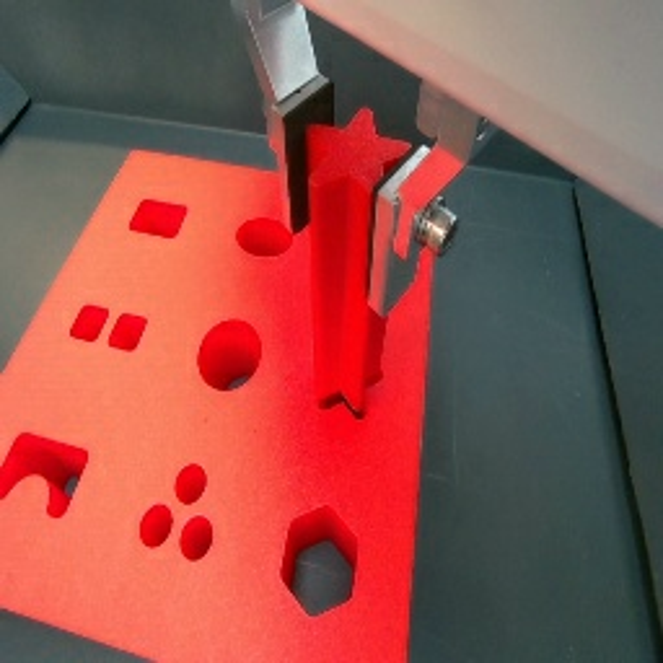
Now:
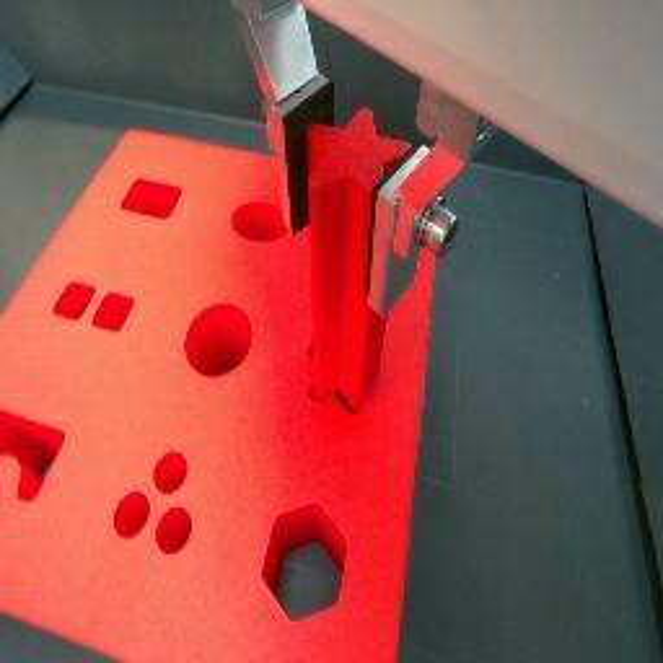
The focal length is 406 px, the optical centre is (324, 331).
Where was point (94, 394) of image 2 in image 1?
[114, 413]
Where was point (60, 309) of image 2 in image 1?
[76, 332]
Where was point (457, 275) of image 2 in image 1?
[453, 278]
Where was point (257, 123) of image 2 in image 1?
[255, 134]
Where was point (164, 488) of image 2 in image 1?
[185, 498]
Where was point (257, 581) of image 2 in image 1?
[276, 581]
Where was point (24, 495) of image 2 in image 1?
[53, 512]
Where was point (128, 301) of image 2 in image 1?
[141, 321]
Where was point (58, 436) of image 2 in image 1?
[81, 454]
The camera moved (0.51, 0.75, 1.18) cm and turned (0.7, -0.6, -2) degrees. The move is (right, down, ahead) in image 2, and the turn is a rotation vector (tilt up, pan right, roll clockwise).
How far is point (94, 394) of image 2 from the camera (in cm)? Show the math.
Same point in image 1: (114, 413)
Lens distortion: small, but non-square pixels can throw off triangulation
Depth by eye ≈ 20.0 cm
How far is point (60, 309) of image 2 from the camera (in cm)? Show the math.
Same point in image 1: (76, 332)
Lens distortion: small
With the camera's turn undone = (76, 332) rotated by (-0.7, 0.6, 2) degrees = (82, 328)
Parallax in x = 82 - 60 = 22 px
Pixels from centre = 82 - 324 = -242 px
Depth = (focal length * move right - pixels from centre * move ahead) / parallax = (406 * 0.51 - (-242) * 1.18) / 22 = (207.06 - (-285.56)) / 22 = 492.62 / 22 = 22.4 cm
